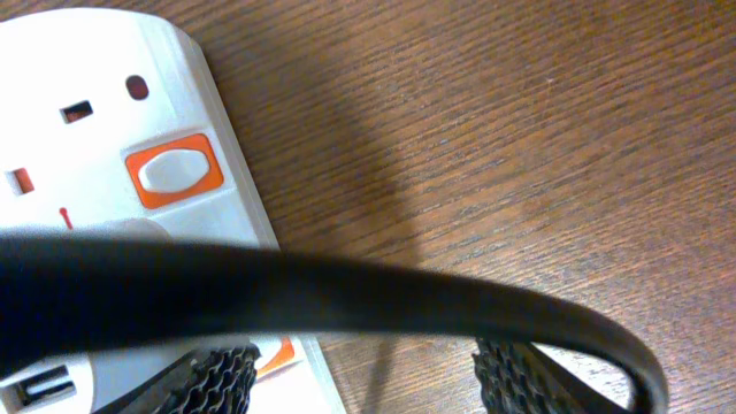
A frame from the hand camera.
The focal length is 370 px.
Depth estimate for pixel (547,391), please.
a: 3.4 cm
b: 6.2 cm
b
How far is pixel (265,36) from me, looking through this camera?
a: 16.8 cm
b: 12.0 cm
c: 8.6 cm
b
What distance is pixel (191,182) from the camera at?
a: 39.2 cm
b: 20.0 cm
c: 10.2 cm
c
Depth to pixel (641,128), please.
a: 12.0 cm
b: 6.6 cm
a
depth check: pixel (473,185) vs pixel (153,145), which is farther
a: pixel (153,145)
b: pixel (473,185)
b
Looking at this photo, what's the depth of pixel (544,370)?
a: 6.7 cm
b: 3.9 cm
a
